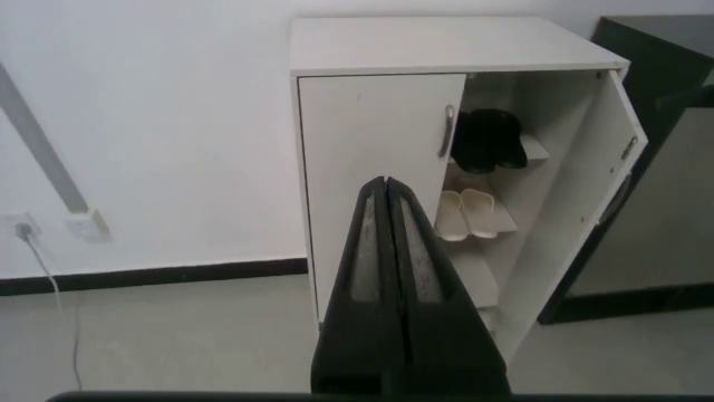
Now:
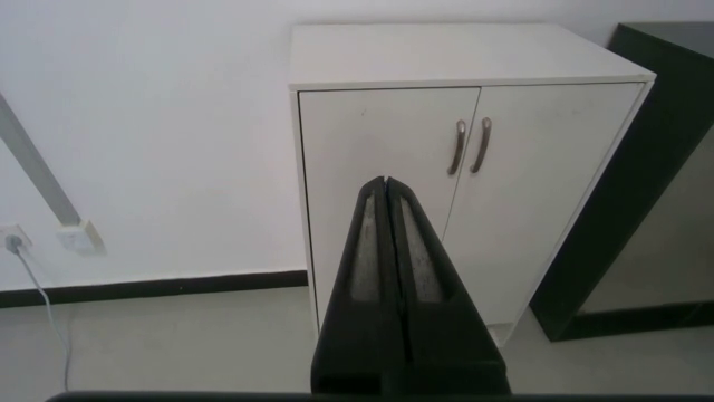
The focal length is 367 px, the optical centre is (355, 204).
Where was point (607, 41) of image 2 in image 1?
[591, 34]
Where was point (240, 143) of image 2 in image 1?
[242, 133]
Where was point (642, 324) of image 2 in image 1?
[629, 308]
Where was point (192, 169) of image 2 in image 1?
[196, 158]
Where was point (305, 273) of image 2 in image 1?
[305, 260]
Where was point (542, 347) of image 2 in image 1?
[534, 331]
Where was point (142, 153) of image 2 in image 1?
[148, 142]
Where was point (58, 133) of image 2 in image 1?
[68, 123]
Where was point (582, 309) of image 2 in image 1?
[571, 292]
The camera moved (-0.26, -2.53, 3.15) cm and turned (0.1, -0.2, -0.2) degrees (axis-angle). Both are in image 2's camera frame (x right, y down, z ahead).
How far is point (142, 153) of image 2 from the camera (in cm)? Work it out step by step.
In image 1: (148, 142)
Lens distortion: small
Without the rotation = (148, 142) rotated by (-0.1, 0.2, 0.2) degrees = (150, 142)
Parallax in y = 142 - 153 = -11 px
Pixels from centre = 142 - 204 = -62 px
Depth = (focal length * move down - pixels from centre * move ahead) / parallax = (367 * (-2.53) - (-62) * 3.15) / (-11) = (-928.51 - (-195.3)) / (-11) = -733.21 / (-11) = 66.7 cm
